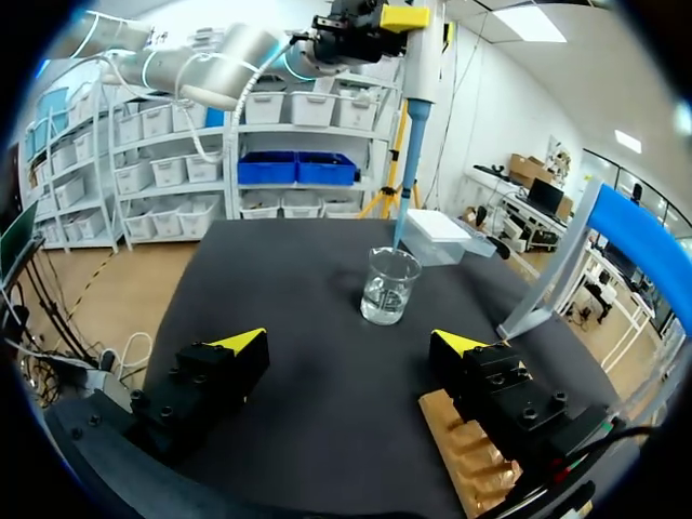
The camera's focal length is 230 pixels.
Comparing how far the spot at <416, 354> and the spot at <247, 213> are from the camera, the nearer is the spot at <416, 354>.
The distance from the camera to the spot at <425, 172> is 2.28 meters.
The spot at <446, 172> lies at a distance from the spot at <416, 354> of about 2.59 meters.
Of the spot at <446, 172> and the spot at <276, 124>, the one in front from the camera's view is the spot at <276, 124>.
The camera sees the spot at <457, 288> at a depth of 0.37 meters.
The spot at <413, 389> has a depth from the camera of 0.21 meters.
